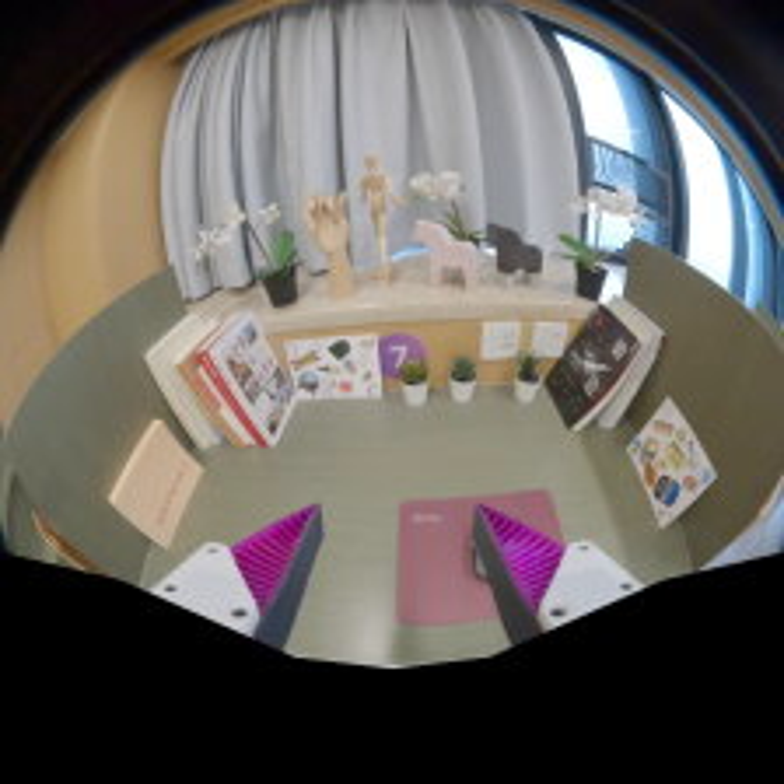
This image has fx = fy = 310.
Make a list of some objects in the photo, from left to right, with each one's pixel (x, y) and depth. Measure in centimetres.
book: [155, 484], 42.7 cm
book: [190, 330], 56.8 cm
book: [208, 397], 52.9 cm
book: [239, 358], 54.9 cm
white potted orchid: [278, 274], 61.9 cm
wooden hand model: [327, 222], 55.7 cm
sticker sheet: [334, 365], 68.4 cm
wooden mannequin figure: [376, 183], 59.3 cm
small potted plant: [414, 376], 65.8 cm
pink mouse pad: [439, 586], 36.5 cm
pink horse figurine: [442, 250], 61.0 cm
white potted orchid: [449, 187], 58.6 cm
small potted plant: [463, 372], 65.1 cm
black horse figurine: [512, 253], 59.7 cm
small potted plant: [526, 383], 62.1 cm
white potted orchid: [582, 260], 56.1 cm
book: [600, 355], 52.5 cm
book: [649, 334], 41.9 cm

